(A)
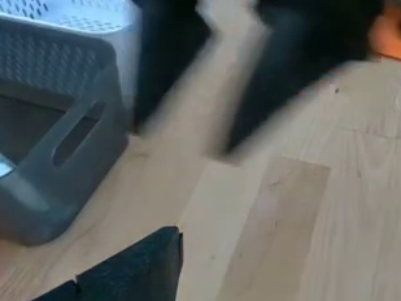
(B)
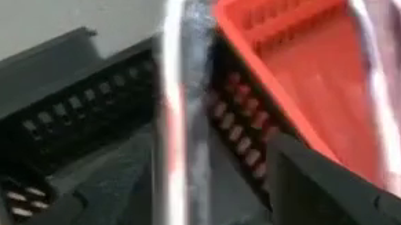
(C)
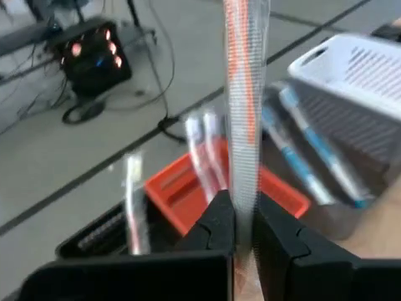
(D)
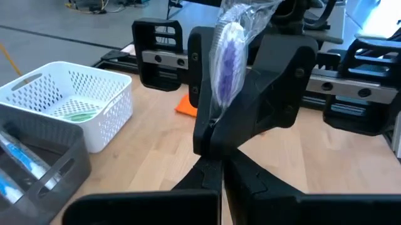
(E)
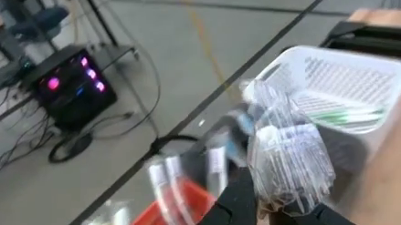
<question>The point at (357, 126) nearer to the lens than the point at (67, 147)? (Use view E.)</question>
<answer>Yes</answer>
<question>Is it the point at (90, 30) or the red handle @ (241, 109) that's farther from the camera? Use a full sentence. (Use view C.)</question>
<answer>Of the point at (90, 30) and the red handle @ (241, 109), the one farther from the camera is the point at (90, 30).</answer>
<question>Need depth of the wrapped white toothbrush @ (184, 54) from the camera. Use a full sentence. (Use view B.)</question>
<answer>From the look of it, the wrapped white toothbrush @ (184, 54) is 17.1 centimetres from the camera.</answer>
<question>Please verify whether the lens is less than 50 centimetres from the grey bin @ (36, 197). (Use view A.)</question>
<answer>Yes</answer>
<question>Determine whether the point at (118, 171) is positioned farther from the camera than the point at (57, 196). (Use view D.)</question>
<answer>Yes</answer>
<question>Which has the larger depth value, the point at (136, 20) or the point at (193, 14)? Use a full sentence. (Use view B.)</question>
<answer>Given the point at (136, 20) and the point at (193, 14), the farther one from the lens is the point at (136, 20).</answer>
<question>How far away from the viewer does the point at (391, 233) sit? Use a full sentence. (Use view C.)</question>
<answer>The distance between the lens and the point at (391, 233) is 27.7 centimetres.</answer>
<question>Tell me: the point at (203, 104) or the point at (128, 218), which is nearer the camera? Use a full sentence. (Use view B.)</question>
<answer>Of the two, the point at (203, 104) and the point at (128, 218), the one nearest the camera is the point at (128, 218).</answer>
